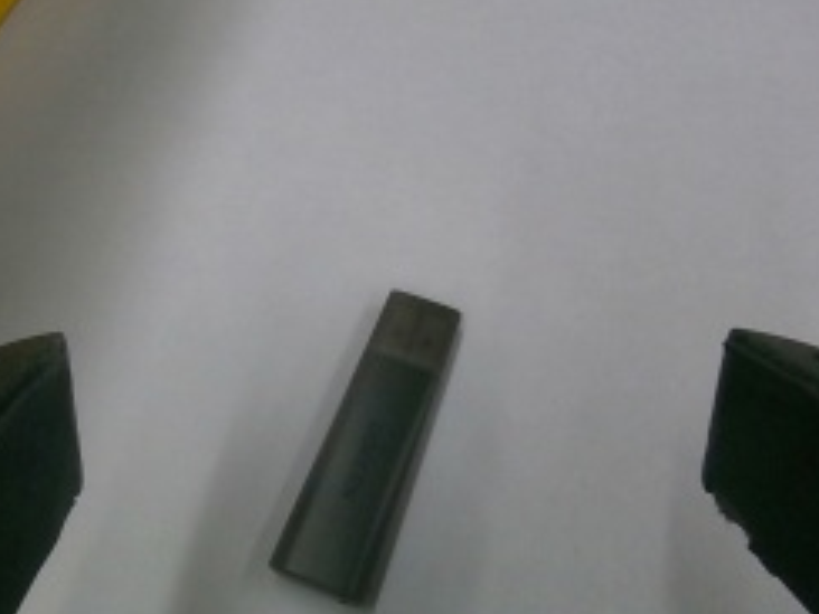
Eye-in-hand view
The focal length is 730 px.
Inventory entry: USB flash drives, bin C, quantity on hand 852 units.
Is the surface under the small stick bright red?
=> No, it's pale grey or white.
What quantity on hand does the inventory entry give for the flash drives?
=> The entry gives 852 units on hand.
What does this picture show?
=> A small dark stick, which looks like a USB drive, lies on a plain pale surface between two dark gripper fingers.
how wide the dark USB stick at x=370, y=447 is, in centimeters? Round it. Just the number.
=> 2
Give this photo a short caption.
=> Dark stick on a pale surface
